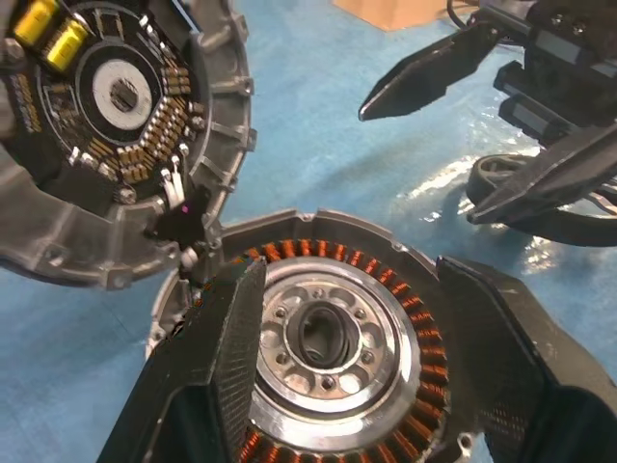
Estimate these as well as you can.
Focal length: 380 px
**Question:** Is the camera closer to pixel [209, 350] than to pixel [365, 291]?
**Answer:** Yes.

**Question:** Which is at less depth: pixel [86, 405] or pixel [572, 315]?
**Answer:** Pixel [86, 405].

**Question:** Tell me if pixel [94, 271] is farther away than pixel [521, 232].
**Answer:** No.

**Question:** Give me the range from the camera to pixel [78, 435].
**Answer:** 10.6 centimeters.

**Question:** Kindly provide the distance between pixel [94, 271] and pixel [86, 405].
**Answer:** 5.3 centimeters.

